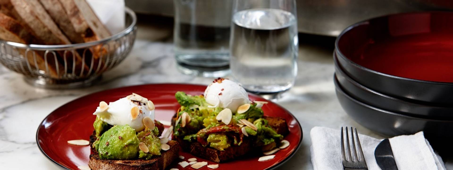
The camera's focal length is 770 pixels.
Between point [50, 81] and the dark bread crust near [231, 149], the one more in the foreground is the dark bread crust near [231, 149].
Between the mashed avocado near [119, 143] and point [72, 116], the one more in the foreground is the mashed avocado near [119, 143].
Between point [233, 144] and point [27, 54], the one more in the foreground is point [233, 144].
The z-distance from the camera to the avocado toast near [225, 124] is 0.771 m.
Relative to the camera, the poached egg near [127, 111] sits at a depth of 0.752 m.
